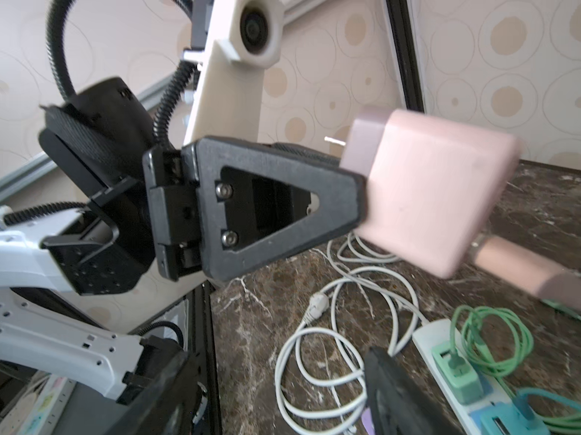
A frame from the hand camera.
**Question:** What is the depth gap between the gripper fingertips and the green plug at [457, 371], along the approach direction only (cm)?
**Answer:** around 8.9 cm

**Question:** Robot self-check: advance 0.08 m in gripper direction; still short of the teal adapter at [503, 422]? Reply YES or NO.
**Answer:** NO

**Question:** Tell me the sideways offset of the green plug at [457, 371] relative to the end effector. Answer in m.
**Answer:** 0.171 m right

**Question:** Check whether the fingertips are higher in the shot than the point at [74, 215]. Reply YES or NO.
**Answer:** NO

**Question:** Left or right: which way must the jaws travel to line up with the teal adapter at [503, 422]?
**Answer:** right

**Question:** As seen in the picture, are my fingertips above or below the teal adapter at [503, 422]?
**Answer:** above

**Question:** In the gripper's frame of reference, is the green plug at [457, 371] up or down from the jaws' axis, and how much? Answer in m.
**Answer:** 0.142 m down

